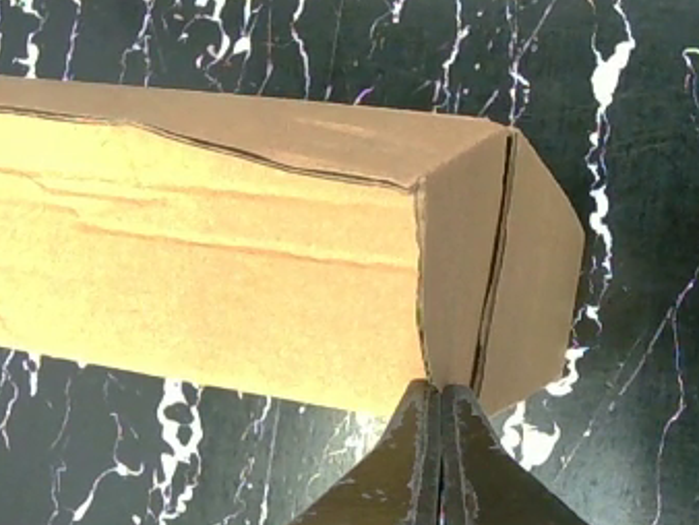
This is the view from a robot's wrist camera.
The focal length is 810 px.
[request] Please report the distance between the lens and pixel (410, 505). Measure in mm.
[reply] around 91 millimeters
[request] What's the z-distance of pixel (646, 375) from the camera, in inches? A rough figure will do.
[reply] around 12 inches
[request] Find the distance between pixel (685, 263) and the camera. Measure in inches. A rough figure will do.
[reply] around 12 inches
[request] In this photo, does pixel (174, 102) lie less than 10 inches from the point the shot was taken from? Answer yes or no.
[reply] yes
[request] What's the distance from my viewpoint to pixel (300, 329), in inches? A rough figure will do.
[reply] around 7 inches
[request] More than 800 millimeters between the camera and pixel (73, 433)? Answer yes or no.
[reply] no
